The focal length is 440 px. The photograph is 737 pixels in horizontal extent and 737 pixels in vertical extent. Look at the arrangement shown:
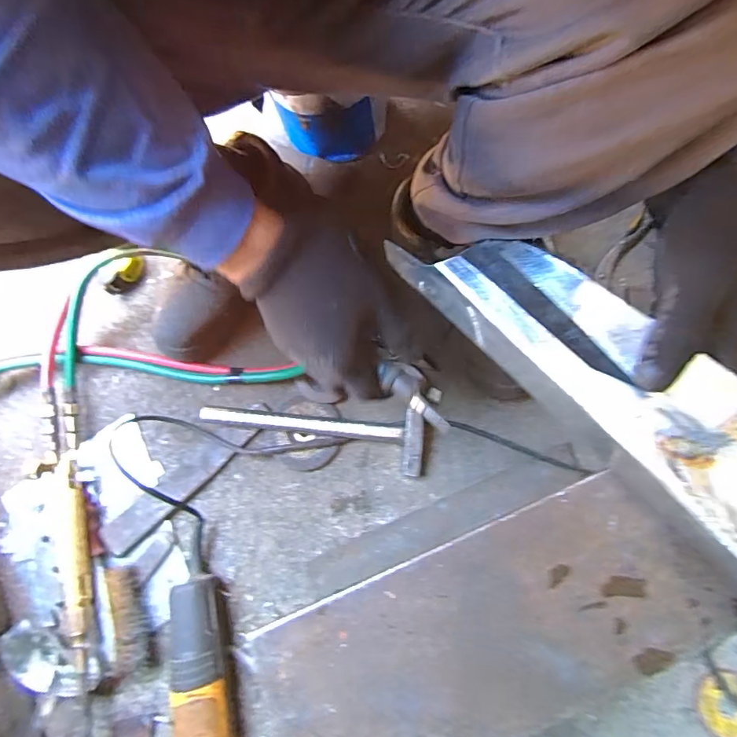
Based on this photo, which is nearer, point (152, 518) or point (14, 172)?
point (14, 172)

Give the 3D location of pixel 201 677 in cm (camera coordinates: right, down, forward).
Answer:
(-17.7, 32.6, 48.3)

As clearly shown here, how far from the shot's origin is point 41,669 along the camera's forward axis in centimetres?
53.3

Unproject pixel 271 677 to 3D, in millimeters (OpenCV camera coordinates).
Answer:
(-64, 203, 300)

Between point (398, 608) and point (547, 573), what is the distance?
10.4 centimetres

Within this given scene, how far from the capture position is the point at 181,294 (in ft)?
1.842

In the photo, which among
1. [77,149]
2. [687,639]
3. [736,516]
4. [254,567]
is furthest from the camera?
[254,567]

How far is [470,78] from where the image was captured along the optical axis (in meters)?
0.258

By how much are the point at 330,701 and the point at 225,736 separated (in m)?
0.274

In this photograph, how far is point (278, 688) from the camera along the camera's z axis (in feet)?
0.982

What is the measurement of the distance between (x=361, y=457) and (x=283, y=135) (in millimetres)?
502

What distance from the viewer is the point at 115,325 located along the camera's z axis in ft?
2.055

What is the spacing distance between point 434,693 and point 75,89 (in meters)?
0.402

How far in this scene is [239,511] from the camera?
1.856 ft

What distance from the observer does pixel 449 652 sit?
0.299 meters

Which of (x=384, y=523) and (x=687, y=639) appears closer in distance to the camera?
(x=687, y=639)

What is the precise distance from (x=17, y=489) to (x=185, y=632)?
0.987 feet

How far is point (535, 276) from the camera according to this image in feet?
1.001

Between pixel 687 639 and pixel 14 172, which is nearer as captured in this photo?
pixel 14 172

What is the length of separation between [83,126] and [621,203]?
331mm

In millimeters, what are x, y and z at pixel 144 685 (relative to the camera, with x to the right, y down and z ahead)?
(-265, 373, 539)

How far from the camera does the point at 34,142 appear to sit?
0.696 ft

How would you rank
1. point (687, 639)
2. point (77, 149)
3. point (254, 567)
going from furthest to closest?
point (254, 567)
point (687, 639)
point (77, 149)
